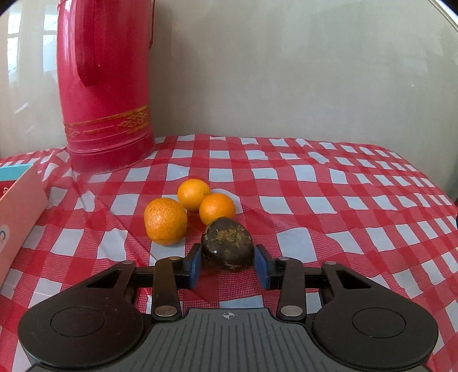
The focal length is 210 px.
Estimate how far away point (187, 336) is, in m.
0.050
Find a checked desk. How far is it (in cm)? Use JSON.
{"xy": [343, 200], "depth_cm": 23.5}
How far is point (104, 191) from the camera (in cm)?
22.4
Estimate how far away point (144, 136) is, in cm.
28.5
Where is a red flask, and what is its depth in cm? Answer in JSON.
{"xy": [106, 86], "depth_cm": 20.1}
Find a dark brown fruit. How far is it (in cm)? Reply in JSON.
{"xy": [227, 243], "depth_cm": 13.4}
